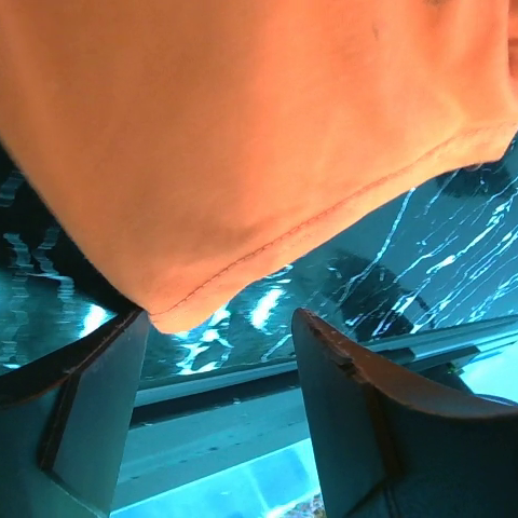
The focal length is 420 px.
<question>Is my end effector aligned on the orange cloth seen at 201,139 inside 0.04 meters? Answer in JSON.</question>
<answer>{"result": false}</answer>
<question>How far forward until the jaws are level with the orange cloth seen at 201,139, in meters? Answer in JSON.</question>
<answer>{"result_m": 0.009}</answer>
